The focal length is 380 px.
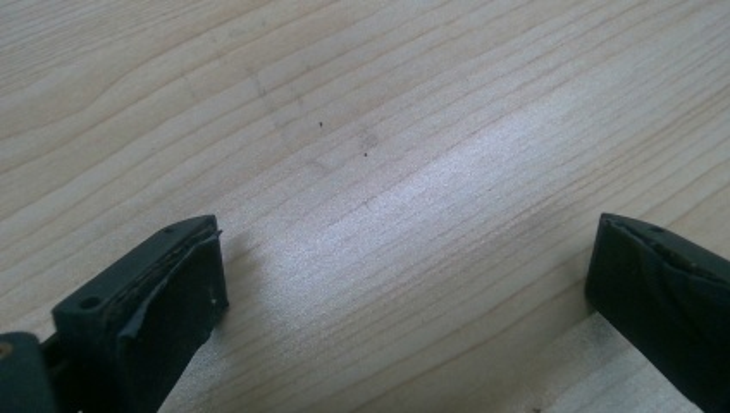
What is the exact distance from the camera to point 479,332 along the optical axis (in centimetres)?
9.5

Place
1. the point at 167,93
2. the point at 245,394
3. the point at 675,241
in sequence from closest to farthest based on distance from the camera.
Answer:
1. the point at 675,241
2. the point at 245,394
3. the point at 167,93

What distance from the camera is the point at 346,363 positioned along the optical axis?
0.308ft

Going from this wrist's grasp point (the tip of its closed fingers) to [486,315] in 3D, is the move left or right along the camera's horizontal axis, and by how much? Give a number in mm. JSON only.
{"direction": "right", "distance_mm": 22}

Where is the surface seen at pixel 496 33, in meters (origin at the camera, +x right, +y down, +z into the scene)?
(0.042, -0.056, 0.120)

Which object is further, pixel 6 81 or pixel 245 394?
pixel 6 81

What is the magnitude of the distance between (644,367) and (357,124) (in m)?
0.098

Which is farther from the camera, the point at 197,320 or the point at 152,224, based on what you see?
the point at 152,224

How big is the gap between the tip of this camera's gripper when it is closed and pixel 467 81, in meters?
0.051

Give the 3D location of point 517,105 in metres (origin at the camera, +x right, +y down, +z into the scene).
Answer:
(0.046, -0.030, 0.112)

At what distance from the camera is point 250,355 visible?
0.095m

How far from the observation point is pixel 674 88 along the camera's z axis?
0.372ft

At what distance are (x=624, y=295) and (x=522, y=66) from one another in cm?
7.4

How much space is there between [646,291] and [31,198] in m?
0.154

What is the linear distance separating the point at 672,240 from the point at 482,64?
72mm

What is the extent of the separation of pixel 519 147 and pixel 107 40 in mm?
134

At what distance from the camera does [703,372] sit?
0.198 feet

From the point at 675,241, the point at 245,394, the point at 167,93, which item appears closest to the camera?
the point at 675,241

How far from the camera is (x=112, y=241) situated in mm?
103

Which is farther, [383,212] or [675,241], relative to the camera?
[383,212]

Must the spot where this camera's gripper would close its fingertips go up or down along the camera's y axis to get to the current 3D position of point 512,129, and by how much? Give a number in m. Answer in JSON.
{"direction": "up", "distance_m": 0.030}

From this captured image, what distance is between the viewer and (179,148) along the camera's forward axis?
110mm

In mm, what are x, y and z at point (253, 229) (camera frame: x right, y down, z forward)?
(-31, 6, 103)

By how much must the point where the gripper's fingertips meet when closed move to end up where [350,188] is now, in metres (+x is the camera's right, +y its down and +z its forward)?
(-0.014, -0.013, -0.008)

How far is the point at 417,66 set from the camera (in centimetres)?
11.6

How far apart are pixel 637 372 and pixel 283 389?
0.088m

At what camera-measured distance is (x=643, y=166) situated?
0.351 feet
